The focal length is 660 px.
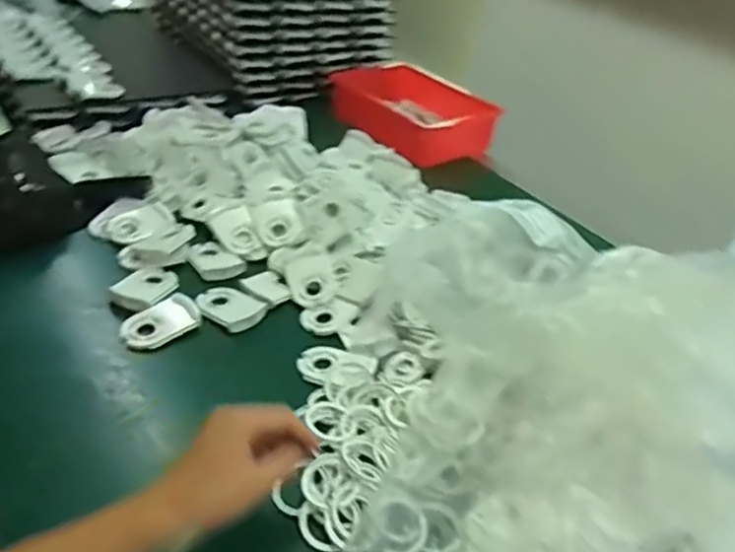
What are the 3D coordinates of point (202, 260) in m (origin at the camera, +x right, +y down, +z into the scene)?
(-0.220, -0.020, 0.881)

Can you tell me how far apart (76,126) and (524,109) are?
4.528 feet

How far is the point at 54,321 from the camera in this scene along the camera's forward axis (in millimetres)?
733

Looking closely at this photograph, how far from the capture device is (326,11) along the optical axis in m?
1.36

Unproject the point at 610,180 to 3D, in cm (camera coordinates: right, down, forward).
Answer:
(76.8, -30.1, 209.0)

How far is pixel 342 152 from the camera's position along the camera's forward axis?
110.3 cm

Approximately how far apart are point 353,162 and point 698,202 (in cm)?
139.5

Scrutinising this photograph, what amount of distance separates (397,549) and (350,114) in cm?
111.5

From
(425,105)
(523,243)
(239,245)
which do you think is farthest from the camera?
(425,105)

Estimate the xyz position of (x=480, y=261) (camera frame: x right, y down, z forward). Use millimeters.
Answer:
(128, -16, 752)

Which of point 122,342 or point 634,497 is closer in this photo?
point 634,497

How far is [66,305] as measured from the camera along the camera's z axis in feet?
2.44

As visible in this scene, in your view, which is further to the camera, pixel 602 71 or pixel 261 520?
pixel 602 71

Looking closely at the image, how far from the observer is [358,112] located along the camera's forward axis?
1486 mm

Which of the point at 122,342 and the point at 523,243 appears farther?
the point at 523,243

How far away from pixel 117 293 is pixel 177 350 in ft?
0.36

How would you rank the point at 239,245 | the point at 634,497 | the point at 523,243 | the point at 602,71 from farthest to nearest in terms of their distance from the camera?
1. the point at 602,71
2. the point at 239,245
3. the point at 523,243
4. the point at 634,497

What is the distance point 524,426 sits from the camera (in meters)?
0.58

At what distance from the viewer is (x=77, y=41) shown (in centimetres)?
128.8

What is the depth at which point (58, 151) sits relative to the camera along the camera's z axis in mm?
1041

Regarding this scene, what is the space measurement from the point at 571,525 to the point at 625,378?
0.13 metres

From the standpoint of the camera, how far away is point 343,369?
0.72 meters

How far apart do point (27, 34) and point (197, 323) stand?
0.88 m
